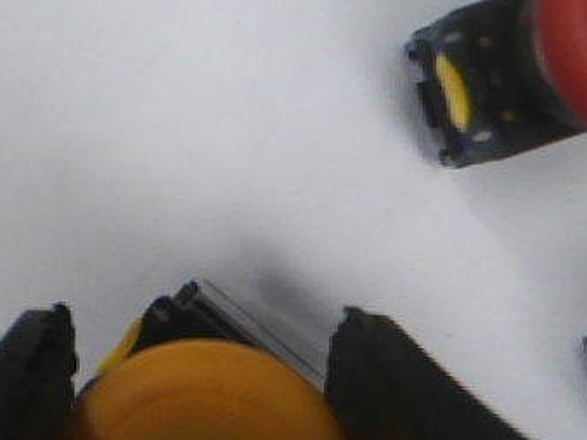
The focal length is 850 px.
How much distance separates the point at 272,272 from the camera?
18.7 centimetres

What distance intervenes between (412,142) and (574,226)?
39mm

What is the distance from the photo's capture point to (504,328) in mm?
193

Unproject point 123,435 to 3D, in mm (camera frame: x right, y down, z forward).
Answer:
(-21, 26, 104)

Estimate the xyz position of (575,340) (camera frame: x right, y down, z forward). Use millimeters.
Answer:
(61, 26, 195)

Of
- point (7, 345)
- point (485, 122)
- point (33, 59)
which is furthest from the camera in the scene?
point (33, 59)

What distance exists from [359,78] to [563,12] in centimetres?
7.6

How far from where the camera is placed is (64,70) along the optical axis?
18.0 cm

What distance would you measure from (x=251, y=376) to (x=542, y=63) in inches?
2.28

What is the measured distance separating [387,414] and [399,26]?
0.353 feet

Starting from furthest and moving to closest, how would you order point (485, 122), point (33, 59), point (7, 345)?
point (33, 59), point (485, 122), point (7, 345)

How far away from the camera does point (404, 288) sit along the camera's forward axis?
0.624ft

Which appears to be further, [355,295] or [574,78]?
[355,295]

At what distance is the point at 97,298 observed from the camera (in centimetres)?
18.3

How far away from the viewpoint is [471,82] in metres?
0.15

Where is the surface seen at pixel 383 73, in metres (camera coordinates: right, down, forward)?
(0.020, -0.032, 0.188)

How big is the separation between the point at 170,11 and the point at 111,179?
0.04 m

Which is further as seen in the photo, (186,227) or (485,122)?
(186,227)

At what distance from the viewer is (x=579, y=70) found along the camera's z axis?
0.12 m

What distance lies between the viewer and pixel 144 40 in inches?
7.17

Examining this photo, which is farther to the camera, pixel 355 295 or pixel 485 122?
pixel 355 295

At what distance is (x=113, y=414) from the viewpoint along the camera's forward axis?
105 millimetres

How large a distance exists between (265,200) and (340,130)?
0.073 ft
